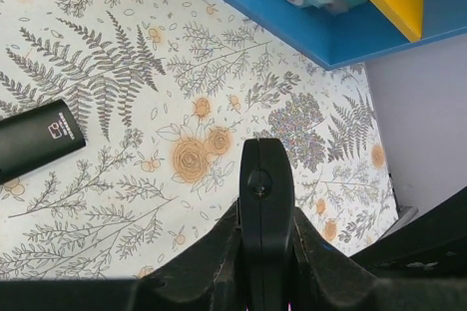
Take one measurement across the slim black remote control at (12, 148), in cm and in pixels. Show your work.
Real span ≈ 3.9 cm
Endpoints: (0, 120), (24, 173)
Span in pixels = √((24 - 0)² + (173 - 120)²) = 58 px
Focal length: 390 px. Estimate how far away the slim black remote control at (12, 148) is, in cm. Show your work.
Depth = focal length × real span / span in pixels = 390 × 3.9 / 58 = 26.2 cm
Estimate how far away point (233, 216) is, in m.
0.13
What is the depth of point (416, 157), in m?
0.69
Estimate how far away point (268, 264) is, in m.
0.09
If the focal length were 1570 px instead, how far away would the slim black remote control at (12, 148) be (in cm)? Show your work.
Depth = focal length × real span / span in pixels = 1570 × 3.9 / 58 = 105.6 cm
